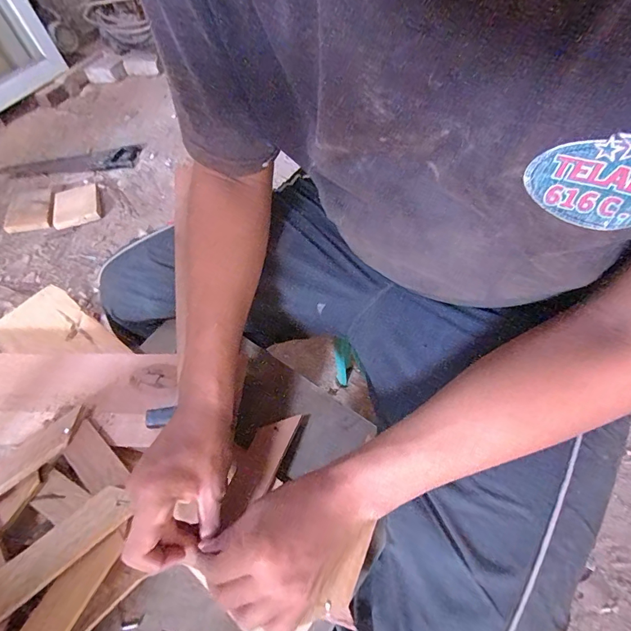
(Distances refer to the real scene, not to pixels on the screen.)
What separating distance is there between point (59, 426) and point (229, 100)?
1.205 feet

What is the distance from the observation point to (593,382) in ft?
0.874

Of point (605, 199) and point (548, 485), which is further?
point (548, 485)

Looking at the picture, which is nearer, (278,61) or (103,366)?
(278,61)

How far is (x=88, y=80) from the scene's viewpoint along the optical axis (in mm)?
1976

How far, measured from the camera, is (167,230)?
519mm

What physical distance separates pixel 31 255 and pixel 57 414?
1.182 metres

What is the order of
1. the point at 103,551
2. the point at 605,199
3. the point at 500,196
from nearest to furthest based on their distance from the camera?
the point at 605,199
the point at 500,196
the point at 103,551

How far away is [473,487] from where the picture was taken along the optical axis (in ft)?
1.054

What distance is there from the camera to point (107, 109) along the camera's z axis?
1874mm

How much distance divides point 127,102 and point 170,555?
2145 mm

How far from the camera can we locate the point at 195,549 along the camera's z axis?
0.329 metres

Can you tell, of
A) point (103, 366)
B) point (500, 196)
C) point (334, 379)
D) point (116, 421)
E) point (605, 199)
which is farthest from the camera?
point (334, 379)

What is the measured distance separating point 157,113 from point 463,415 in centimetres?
196.0

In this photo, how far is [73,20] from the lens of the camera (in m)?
1.993

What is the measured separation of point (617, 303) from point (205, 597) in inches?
16.58

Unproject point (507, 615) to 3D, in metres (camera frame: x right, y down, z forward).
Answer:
(0.137, 0.214, 0.277)

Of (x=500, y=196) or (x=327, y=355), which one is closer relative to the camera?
(x=500, y=196)

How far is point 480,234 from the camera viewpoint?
0.283 meters

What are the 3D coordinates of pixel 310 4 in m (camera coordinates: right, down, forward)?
(-0.003, -0.168, 0.210)

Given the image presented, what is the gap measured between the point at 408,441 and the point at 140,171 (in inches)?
63.23

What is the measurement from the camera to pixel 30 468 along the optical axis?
0.389 metres

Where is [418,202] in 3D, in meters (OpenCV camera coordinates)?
(0.078, -0.085, 0.293)
